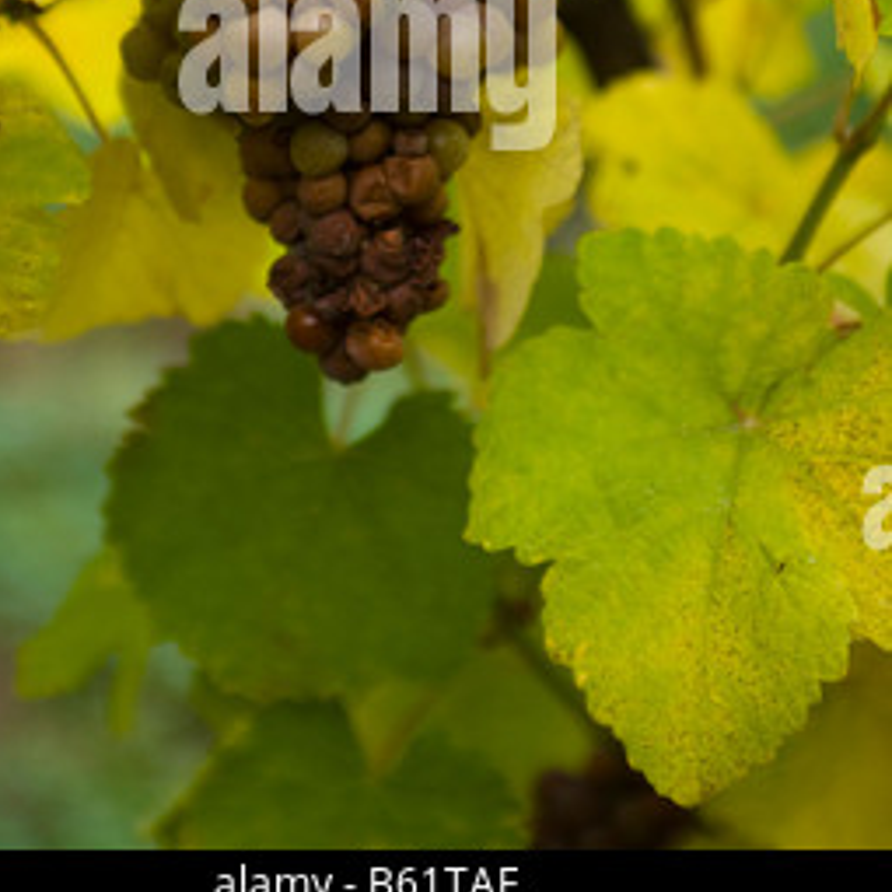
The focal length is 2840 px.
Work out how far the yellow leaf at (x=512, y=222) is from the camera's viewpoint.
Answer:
~52.8 cm.
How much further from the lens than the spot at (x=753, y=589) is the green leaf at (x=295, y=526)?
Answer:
~9.4 cm.
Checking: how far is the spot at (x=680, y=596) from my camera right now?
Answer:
~48.8 cm.
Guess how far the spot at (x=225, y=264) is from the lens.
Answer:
~57.2 cm.
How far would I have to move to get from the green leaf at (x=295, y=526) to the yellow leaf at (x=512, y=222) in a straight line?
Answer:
~9.5 cm.
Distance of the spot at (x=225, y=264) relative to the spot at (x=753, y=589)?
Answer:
~13.6 cm.
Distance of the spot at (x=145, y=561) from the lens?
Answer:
~58.7 cm.
